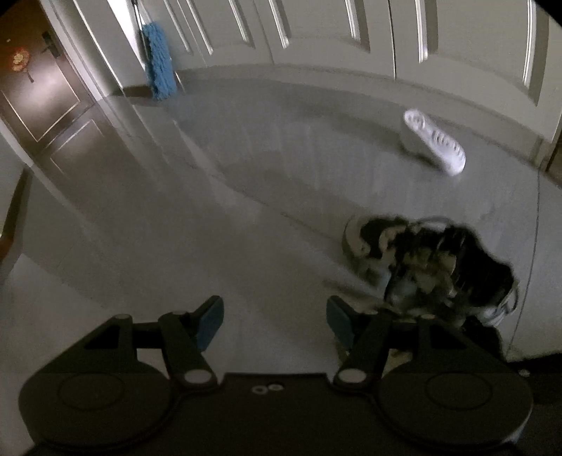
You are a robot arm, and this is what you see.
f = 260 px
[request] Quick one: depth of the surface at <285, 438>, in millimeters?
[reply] 42mm
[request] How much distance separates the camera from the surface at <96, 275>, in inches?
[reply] 18.4in
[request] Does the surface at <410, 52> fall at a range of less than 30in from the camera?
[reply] yes
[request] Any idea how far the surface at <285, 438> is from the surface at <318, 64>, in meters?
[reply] 0.741m
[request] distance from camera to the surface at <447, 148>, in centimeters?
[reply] 36.8cm
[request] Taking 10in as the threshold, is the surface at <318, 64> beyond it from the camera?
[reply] yes
